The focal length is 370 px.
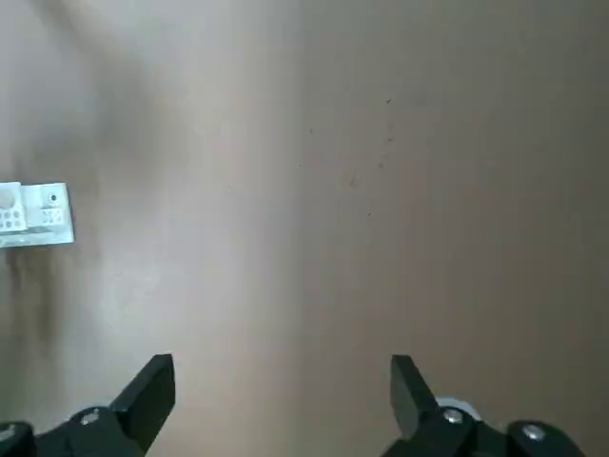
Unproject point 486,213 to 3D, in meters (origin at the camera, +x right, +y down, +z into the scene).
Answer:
(0.281, -0.026, 0.571)

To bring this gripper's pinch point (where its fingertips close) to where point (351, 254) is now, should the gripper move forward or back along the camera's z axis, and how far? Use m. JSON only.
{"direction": "forward", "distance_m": 0.437}

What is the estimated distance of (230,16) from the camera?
0.565m

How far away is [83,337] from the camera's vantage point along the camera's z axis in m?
0.644

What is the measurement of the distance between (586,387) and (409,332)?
0.295m

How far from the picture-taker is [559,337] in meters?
0.584

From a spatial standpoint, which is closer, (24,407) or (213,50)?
(213,50)

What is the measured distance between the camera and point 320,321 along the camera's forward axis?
608 mm

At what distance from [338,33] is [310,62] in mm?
59

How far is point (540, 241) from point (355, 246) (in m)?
0.288

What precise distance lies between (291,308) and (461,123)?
0.396m

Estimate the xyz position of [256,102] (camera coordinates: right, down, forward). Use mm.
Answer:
(-77, -200, 577)

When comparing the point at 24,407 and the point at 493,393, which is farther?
the point at 24,407

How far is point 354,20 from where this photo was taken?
0.553 m

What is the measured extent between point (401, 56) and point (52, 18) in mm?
554

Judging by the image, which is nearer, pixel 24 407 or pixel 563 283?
pixel 563 283

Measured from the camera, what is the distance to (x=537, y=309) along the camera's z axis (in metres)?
0.581

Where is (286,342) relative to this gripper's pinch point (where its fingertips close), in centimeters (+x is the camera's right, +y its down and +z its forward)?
(-2.3, 13.3, 46.1)

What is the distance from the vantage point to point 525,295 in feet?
1.904

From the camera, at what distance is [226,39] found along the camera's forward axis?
570 mm

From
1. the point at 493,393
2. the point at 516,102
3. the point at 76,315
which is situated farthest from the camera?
the point at 76,315

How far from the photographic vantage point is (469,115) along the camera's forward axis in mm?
556

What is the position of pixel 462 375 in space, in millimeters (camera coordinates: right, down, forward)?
(258, 239, 601)

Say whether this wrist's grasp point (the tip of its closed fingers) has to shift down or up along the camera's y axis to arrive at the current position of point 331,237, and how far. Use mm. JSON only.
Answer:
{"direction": "up", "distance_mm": 43}

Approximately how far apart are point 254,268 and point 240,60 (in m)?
0.331

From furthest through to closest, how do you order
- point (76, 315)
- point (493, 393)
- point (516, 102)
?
point (76, 315) > point (493, 393) > point (516, 102)

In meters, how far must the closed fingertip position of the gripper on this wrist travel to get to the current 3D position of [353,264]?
0.446
